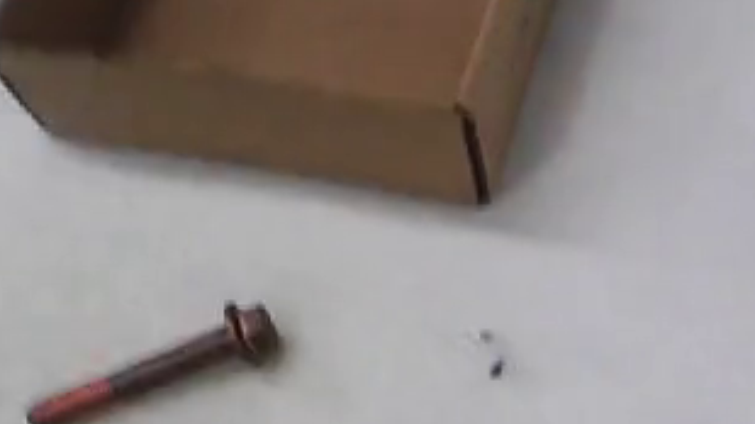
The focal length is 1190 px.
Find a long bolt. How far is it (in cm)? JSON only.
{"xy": [249, 337], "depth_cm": 32.4}
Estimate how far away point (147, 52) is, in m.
0.38
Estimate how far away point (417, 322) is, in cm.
32.6
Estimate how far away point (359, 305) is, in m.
0.33
